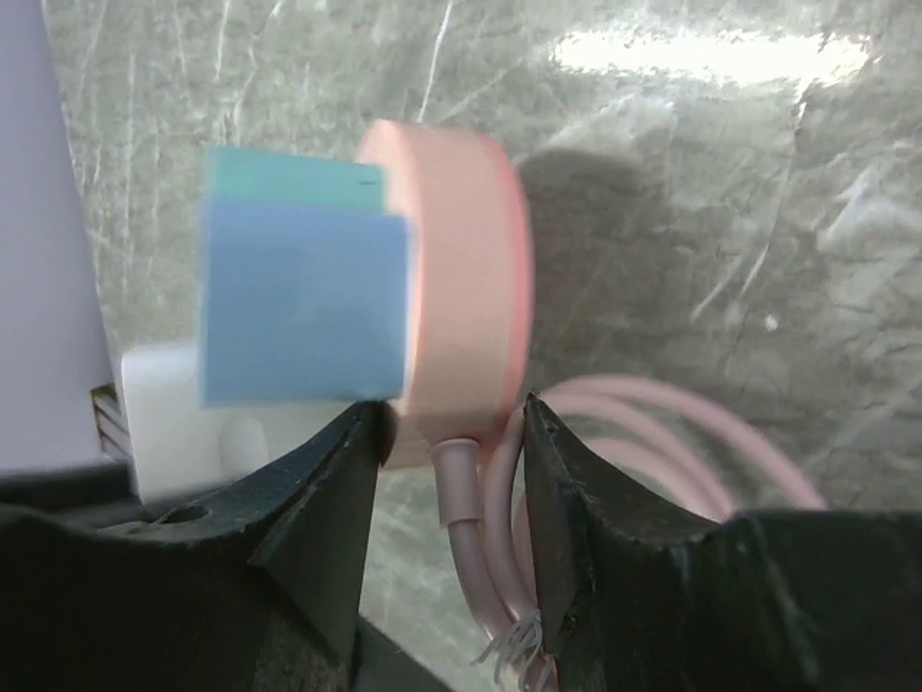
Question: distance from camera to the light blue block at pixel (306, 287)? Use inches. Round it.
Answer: 5 in

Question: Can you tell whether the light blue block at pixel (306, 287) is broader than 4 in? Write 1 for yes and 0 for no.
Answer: 0

